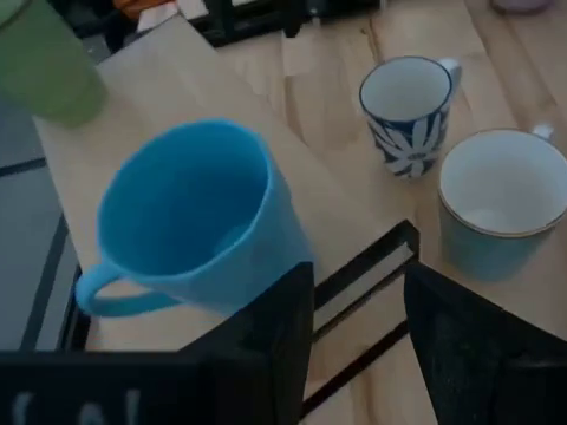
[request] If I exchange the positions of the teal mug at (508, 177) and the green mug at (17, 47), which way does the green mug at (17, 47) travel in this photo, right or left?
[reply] right
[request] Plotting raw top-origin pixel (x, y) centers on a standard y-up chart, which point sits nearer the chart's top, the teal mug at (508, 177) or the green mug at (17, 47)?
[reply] the teal mug
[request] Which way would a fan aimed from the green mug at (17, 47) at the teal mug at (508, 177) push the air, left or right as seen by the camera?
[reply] right
